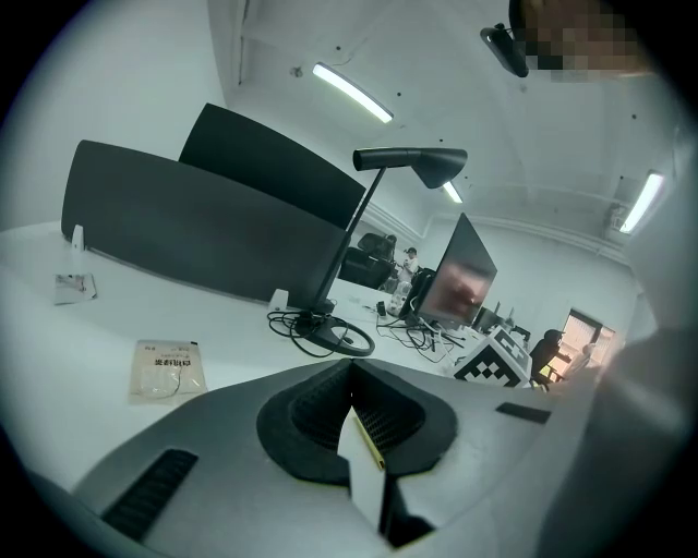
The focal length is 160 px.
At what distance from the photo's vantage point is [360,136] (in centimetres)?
279.8

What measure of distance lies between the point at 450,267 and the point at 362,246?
1.066 m

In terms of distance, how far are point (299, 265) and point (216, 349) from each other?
0.823 feet

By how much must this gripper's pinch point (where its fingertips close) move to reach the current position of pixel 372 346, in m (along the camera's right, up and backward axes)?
(0.049, -0.124, -0.297)

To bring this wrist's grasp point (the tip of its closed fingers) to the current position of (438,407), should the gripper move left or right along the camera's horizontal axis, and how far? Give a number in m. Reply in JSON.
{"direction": "right", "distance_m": 0.027}

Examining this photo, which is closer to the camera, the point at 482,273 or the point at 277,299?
the point at 277,299

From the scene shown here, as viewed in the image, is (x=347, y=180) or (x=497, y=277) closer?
(x=347, y=180)

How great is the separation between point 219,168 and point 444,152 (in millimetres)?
610

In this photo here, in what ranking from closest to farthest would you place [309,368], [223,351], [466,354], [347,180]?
[309,368]
[223,351]
[347,180]
[466,354]

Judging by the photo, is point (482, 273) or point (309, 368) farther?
point (482, 273)

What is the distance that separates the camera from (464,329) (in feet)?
3.793

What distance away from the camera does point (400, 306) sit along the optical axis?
2.545 ft

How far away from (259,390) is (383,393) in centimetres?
6.1

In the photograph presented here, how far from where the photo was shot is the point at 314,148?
2.609 m

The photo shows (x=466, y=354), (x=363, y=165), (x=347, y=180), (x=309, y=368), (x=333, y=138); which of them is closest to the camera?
(x=309, y=368)

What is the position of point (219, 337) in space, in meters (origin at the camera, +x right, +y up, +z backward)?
(-0.217, -0.099, -0.222)

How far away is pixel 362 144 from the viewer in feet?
9.523

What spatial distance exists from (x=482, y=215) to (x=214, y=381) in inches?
199.90

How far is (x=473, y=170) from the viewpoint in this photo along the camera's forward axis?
8.093 feet

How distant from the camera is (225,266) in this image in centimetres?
31.3

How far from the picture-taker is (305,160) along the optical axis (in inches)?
17.64

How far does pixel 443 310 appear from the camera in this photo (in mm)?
575

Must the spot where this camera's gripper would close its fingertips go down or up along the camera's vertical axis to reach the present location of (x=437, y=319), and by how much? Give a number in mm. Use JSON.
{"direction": "down", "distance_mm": 110}

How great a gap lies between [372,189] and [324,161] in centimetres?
27.9

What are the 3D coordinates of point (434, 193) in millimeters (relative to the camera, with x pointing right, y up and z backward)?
(2232, 2253, -3807)

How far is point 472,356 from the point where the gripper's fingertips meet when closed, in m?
0.124

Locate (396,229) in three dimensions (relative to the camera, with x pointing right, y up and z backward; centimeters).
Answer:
(113.9, 121.0, -390.8)
